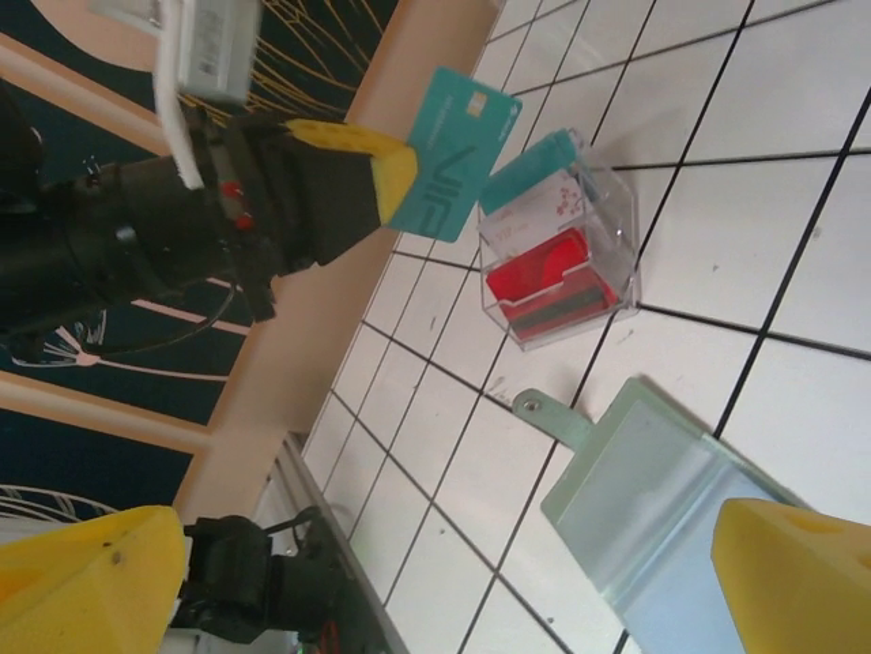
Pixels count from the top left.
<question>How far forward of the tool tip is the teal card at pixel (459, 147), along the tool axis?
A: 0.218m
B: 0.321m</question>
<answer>A: 0.218m</answer>
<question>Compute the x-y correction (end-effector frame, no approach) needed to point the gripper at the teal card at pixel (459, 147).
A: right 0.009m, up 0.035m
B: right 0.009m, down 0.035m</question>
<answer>A: right 0.009m, up 0.035m</answer>
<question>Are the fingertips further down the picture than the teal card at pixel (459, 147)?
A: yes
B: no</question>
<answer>A: yes</answer>
